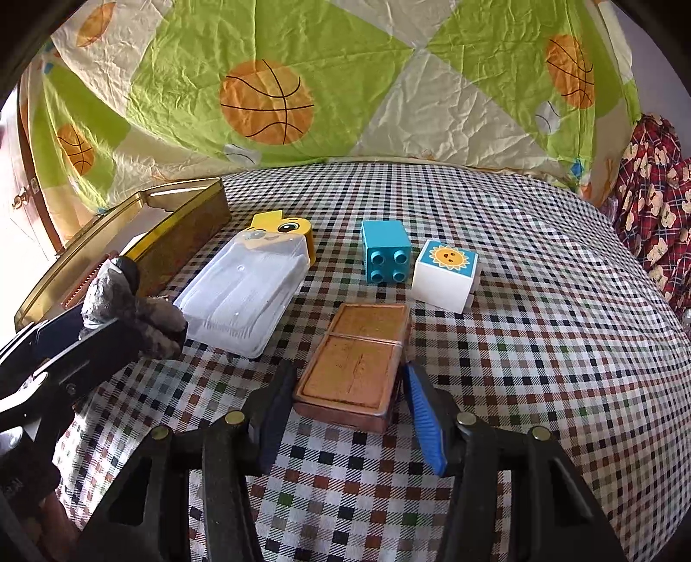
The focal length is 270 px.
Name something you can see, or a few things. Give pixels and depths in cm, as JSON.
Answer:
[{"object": "flat brown case", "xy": [358, 358], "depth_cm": 12.1}]

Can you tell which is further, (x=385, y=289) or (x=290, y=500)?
(x=385, y=289)

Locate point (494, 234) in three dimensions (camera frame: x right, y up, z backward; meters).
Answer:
(0.154, 0.067, -0.244)

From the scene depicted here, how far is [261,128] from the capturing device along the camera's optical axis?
34.7 centimetres

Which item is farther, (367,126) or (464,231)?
(367,126)

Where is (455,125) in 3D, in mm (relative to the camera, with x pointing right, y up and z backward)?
(172, 277, -336)

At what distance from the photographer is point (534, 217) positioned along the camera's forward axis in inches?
10.83

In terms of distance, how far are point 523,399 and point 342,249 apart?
18.0cm

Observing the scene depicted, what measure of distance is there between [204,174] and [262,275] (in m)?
0.444

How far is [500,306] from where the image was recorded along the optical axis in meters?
0.171

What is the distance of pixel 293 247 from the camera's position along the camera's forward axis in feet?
0.501

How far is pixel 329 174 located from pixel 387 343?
32.4 cm

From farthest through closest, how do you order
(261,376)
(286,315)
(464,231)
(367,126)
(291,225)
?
(367,126) > (464,231) > (291,225) > (286,315) > (261,376)

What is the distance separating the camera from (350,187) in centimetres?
33.3

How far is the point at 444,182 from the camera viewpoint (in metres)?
0.342

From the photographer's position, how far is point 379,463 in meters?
0.103

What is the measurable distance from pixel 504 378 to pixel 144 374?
229 mm

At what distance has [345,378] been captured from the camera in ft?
0.366
